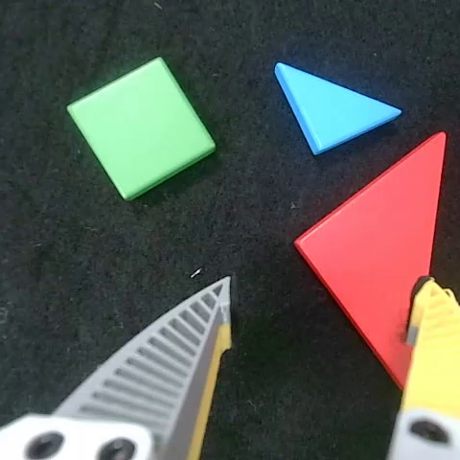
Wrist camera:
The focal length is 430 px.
Can you estimate how wide the green square at x=142, y=128 actually is, in cm? Use a full sentence. Answer: The estimated width of the green square at x=142, y=128 is 3.5 cm.
